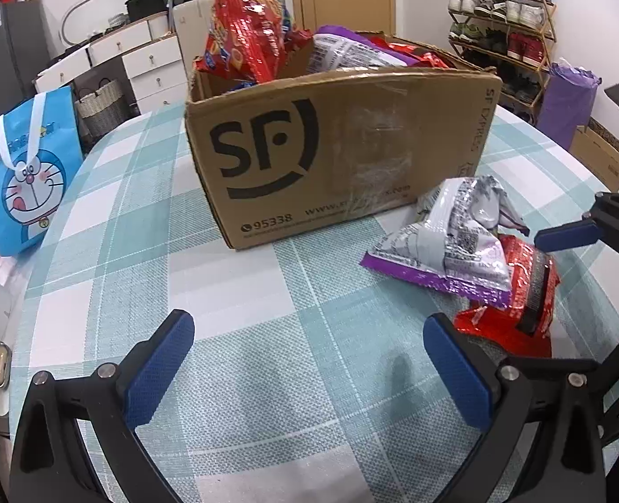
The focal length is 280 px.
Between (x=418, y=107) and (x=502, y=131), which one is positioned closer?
(x=418, y=107)

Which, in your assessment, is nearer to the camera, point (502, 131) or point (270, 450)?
point (270, 450)

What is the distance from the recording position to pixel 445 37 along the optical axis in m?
1.642

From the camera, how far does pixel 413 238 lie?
0.164 metres

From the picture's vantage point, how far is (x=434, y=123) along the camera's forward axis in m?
0.177

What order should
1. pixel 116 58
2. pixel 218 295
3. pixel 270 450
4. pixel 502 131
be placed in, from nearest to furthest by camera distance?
pixel 270 450, pixel 218 295, pixel 502 131, pixel 116 58

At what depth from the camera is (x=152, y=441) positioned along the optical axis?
126 millimetres

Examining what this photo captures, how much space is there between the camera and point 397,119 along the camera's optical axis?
16.7 cm

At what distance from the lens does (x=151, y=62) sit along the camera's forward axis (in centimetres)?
144.1

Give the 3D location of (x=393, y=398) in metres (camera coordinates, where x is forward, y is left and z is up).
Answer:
(0.143, -0.050, -0.089)

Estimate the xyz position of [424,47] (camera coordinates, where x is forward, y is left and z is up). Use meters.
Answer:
(0.218, -0.126, 0.219)

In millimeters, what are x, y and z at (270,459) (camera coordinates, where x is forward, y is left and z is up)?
(124, 22, -120)

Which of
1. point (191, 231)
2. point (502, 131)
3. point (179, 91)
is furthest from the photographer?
point (179, 91)

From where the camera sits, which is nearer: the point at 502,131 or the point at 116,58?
the point at 502,131

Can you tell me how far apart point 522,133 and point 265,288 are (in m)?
0.497

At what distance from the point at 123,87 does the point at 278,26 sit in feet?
7.564

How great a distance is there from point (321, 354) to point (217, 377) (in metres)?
0.069

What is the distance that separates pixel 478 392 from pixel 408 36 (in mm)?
3091

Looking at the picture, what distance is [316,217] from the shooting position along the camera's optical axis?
0.218 metres

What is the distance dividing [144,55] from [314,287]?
2.222 meters

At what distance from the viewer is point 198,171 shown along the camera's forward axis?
160 millimetres

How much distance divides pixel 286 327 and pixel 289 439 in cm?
7.6

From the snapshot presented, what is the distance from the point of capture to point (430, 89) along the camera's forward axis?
154 mm
